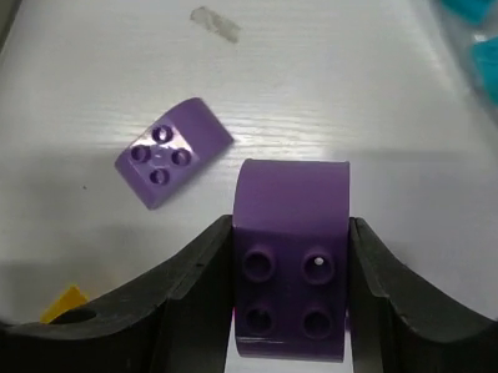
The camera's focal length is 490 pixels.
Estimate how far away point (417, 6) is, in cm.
25.6
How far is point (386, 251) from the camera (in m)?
0.113
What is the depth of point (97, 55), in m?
0.281
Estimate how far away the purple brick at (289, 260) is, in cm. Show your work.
Actual span ≈ 5.5 cm
Edges: (287, 357), (292, 163)
Apparent span = sqrt((292 - 287)^2 + (357 - 163)^2) = 194 px
Depth = focal length * actual span / apparent span = 490 * 5.5 / 194 = 13.9 cm
